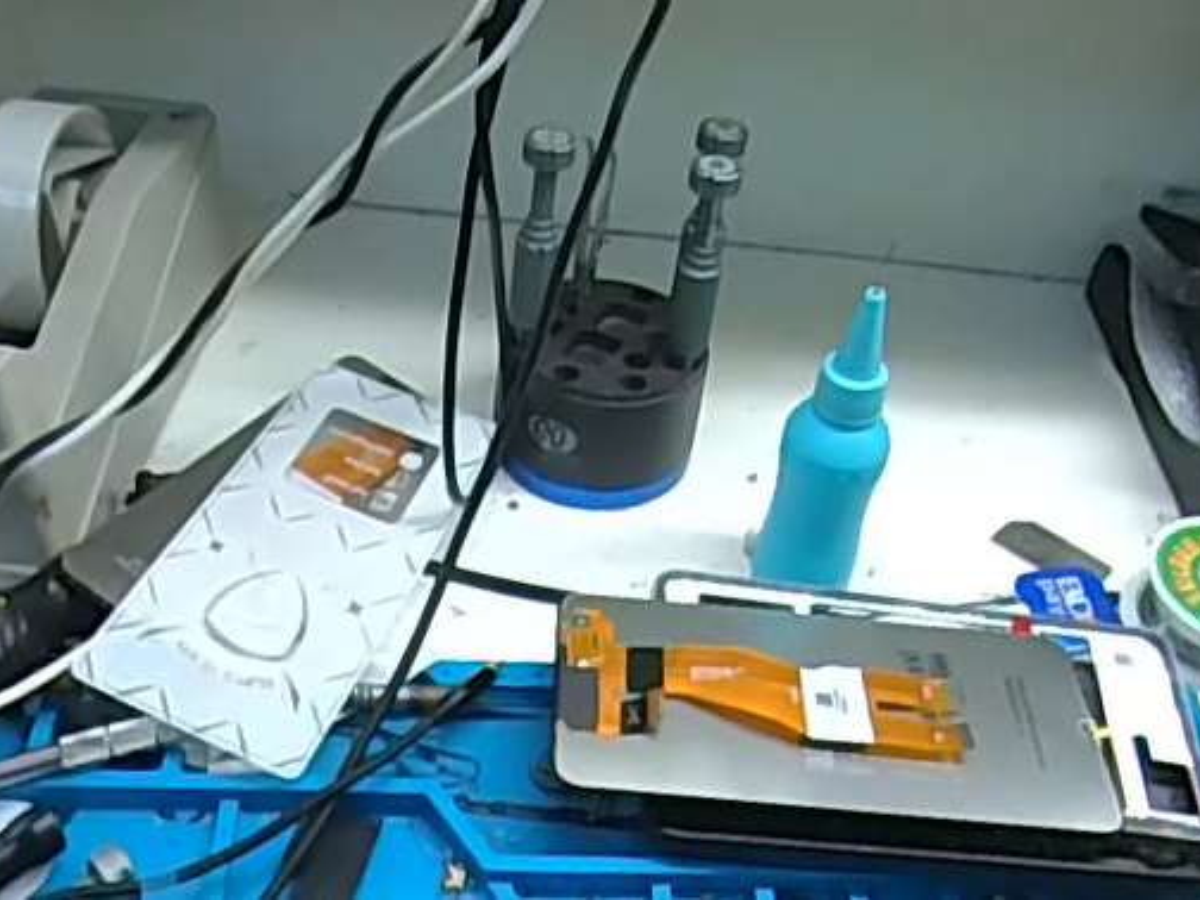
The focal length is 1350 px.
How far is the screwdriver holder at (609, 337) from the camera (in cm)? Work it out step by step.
Endpoints: (716, 116), (577, 509)
True span ≈ 15.3 cm
Span in the image = √((716 − 577)² + (509 − 116)²) = 417 px
Distance = focal length × true span / span in the image = 1350 × 15.3 / 417 = 49.5 cm
